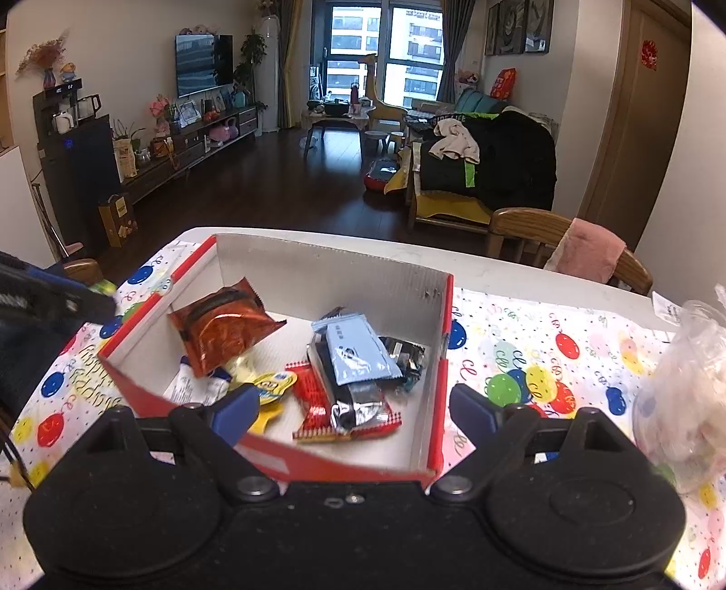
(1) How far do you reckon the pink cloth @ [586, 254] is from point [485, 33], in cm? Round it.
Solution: ~413 centimetres
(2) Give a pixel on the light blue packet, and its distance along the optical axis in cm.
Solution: [354, 350], 31 centimetres
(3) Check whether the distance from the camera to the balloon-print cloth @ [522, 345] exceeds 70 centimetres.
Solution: no
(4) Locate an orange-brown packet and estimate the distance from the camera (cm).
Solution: [223, 327], 29 centimetres
